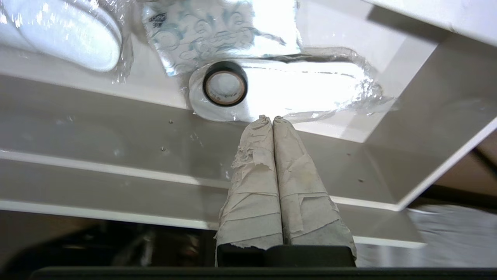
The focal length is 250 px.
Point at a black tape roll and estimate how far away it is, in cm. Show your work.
Location: (226, 67)
Edge pixels: (225, 61), (225, 106)
Span in pixels = 106 - 61 = 45 px
Real span ~ 6.5 cm
Depth = focal length * real span / span in pixels = 250 * 6.5 / 45 = 36.1 cm
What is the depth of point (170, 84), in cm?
40.7
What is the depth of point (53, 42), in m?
0.324
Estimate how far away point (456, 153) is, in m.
0.332
